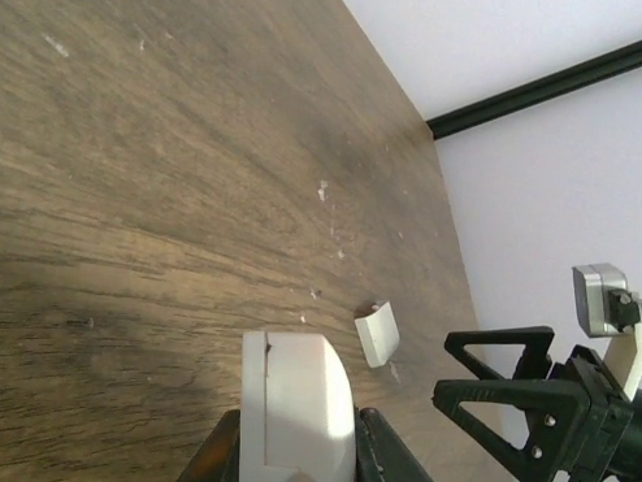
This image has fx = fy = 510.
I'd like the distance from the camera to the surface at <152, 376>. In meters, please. 0.169 m
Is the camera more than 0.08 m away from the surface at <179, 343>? yep
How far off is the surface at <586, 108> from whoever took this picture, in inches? 32.4 in
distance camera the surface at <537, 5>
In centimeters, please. 69.0 cm
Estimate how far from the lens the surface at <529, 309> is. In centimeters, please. 77.8 cm
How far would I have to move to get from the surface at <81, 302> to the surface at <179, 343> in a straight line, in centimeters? 4.4 cm
